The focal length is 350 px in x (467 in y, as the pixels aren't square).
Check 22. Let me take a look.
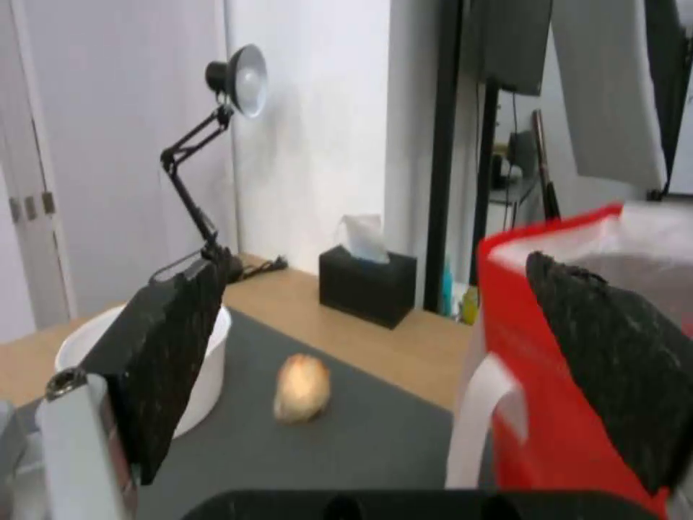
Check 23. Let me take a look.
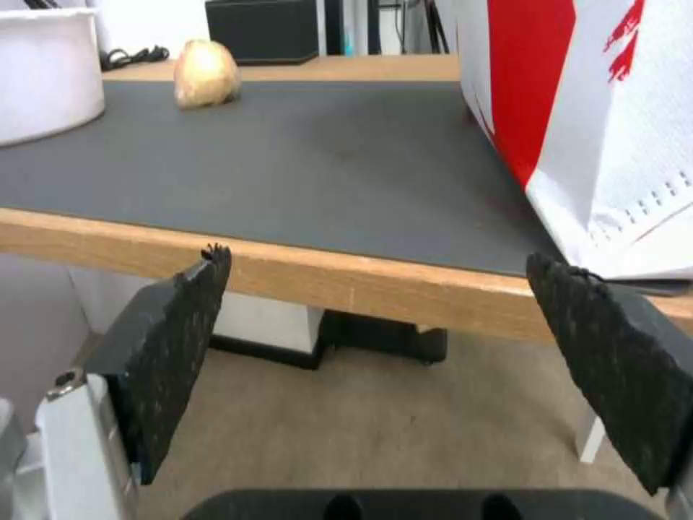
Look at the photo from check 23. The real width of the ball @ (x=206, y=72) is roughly 8cm.
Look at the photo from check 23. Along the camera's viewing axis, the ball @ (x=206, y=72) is 45cm out.
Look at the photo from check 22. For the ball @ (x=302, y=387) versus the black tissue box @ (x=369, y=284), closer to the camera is the ball.
